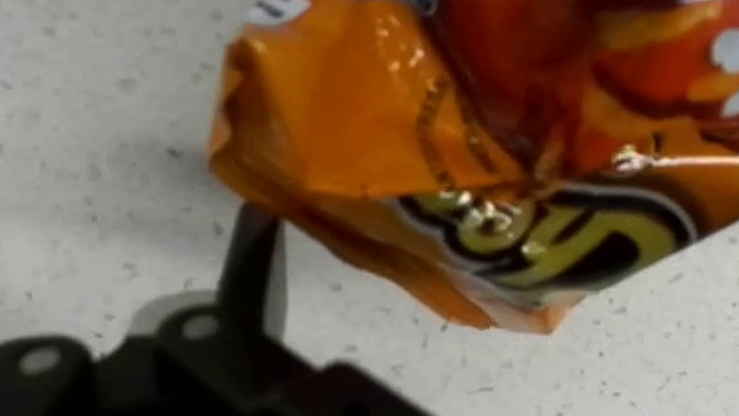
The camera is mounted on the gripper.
**Which of the point at (396,71) or the point at (90,90) is the shorter distance from the camera?**
The point at (396,71), I think.

**Length of the straight line joining the point at (650,204) and the point at (396,71)? Use cm.**
I get 3.6 cm.

**Tell me how far into the scene the point at (650,204) sits, measured from the camera. Use cm.**
That's 11.7 cm.

**Could you check if the point at (389,411) is closer to the camera than 7 cm? Reply YES or NO.**
NO

**Depth reading at the point at (496,119)? Use cm.**
I'd say 11.5 cm.

**What's the distance to the point at (395,63) from the camera position? Use cm.**
Its depth is about 11.4 cm.

**What's the range from the camera to the point at (214,386)? Use cm.**
The depth is 10.5 cm.

